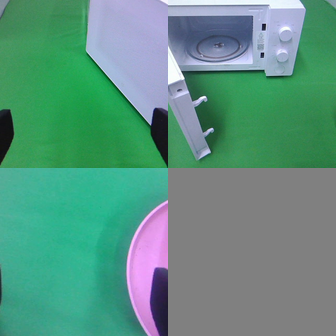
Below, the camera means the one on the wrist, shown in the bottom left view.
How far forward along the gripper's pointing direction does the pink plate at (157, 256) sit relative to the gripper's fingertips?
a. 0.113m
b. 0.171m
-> b
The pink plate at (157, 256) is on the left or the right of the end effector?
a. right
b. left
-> a
